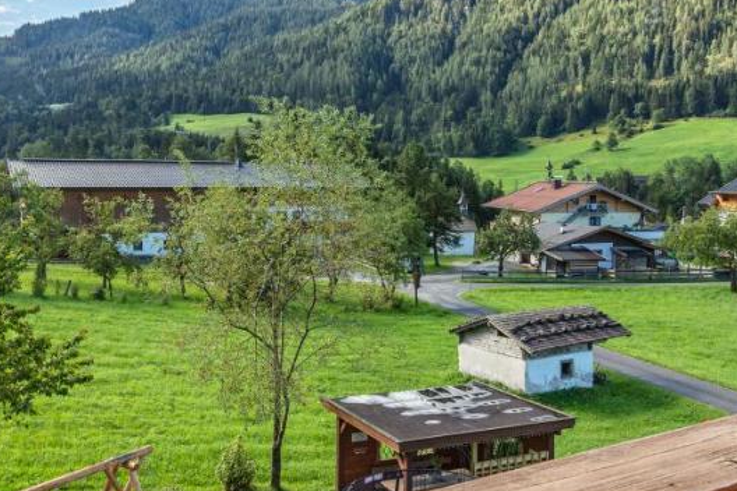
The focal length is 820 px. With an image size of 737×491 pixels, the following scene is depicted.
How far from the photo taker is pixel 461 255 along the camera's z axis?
4736 cm

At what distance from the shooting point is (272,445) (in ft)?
50.6

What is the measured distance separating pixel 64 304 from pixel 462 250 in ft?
89.6

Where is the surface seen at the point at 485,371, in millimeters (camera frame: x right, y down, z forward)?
(3034, 3234, 21222)

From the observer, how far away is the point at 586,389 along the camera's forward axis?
1995 centimetres

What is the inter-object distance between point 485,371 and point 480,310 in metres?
9.00

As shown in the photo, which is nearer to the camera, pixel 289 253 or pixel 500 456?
pixel 500 456

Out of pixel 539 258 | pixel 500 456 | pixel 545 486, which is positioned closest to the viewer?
pixel 545 486

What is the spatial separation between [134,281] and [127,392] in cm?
1223

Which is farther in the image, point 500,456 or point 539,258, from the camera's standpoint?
point 539,258

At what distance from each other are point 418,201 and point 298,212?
2209cm

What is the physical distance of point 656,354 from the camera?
2357 centimetres

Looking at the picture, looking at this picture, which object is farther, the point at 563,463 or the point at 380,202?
the point at 380,202

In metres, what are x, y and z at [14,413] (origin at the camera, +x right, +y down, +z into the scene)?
(-5.21, 2.46, 12.29)

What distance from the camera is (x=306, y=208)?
52.6ft

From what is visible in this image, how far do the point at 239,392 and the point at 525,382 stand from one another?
7.76 meters

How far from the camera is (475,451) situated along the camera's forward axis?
11.6 meters

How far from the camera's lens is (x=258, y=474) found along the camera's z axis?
579 inches

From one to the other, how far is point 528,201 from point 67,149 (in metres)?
41.3

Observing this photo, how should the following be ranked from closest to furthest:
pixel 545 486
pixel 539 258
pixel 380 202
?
pixel 545 486 → pixel 380 202 → pixel 539 258

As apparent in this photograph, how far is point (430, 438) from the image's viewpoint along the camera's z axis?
10835 millimetres

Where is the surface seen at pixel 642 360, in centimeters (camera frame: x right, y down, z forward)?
(784, 325, 2328)

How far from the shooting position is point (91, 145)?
70.7 m
